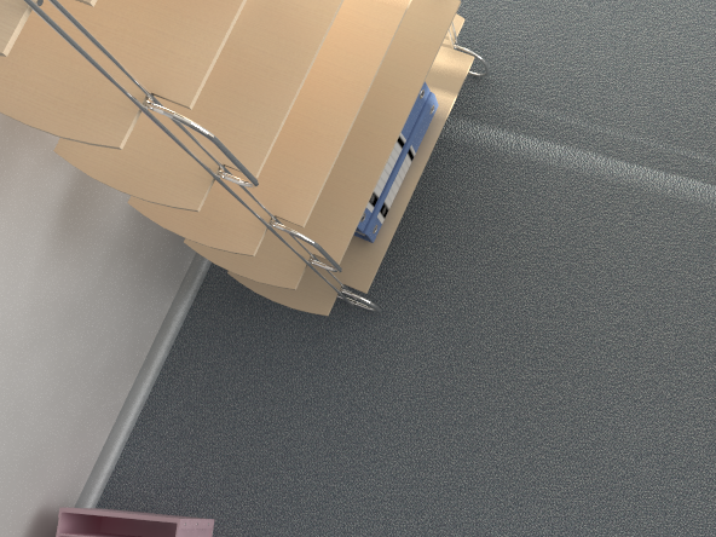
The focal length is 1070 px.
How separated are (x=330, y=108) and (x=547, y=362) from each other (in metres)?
0.78

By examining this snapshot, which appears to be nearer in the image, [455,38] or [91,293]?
[91,293]

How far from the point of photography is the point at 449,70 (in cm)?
224

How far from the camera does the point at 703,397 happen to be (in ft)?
6.92

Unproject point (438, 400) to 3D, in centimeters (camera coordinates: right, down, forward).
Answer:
(17, 27, 222)

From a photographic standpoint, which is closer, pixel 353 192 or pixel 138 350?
pixel 353 192

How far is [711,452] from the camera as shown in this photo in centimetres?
208

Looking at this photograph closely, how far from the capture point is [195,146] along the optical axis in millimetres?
1487

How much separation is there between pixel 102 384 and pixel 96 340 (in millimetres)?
130

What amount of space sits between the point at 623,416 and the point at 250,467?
779mm

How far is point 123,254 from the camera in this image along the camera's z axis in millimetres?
2090

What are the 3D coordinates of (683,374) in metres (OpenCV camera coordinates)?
(0.66, 0.21, 2.13)

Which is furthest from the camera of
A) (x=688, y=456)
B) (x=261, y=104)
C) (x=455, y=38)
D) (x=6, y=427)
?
(x=455, y=38)

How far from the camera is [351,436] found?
2243 millimetres

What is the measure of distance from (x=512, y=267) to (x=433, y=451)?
0.42 meters

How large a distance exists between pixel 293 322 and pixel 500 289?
45 cm

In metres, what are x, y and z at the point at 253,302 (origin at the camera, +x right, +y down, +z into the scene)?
(-0.23, 0.07, 2.36)

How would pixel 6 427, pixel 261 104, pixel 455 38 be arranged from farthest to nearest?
pixel 455 38, pixel 6 427, pixel 261 104

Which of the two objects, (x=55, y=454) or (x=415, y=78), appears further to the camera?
(x=55, y=454)

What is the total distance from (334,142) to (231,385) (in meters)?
0.79

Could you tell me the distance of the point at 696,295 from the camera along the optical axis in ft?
7.09

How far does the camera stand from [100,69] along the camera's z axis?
3.69ft

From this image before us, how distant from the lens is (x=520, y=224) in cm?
227
